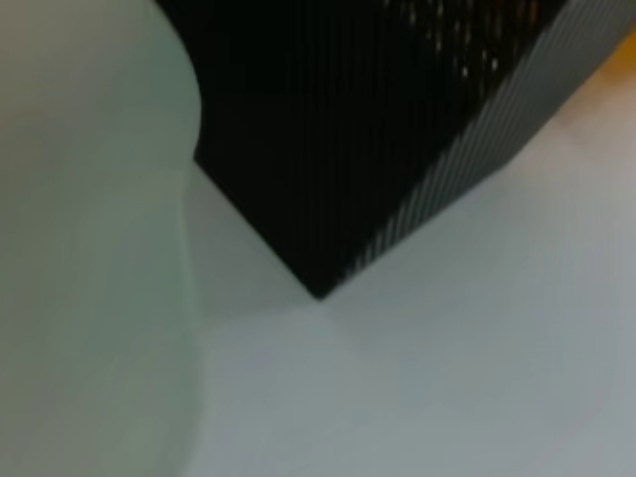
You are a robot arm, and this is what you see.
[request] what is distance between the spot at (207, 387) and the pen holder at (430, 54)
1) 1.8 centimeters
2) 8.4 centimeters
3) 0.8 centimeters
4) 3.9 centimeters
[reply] 2
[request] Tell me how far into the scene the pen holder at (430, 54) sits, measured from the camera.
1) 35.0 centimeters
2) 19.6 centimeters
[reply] 2
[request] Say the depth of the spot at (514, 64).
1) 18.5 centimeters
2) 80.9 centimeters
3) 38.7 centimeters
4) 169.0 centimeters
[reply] 1
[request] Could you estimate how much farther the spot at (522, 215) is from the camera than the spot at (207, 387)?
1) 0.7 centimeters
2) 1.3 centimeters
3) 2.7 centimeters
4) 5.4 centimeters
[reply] 4
